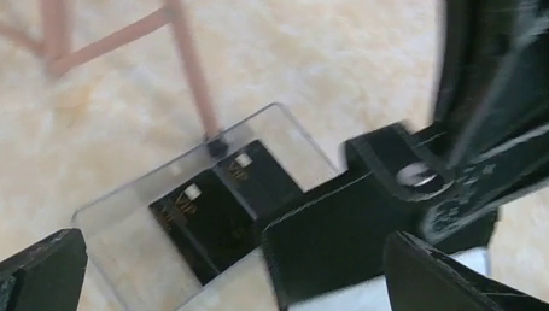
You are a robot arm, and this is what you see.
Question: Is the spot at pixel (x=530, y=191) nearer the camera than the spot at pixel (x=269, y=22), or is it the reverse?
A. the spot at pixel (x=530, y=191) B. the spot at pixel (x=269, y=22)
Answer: A. the spot at pixel (x=530, y=191)

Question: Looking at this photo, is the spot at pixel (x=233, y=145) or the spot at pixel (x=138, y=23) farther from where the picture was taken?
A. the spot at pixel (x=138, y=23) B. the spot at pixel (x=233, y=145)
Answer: B. the spot at pixel (x=233, y=145)

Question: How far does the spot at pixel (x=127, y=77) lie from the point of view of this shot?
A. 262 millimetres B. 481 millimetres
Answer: B. 481 millimetres

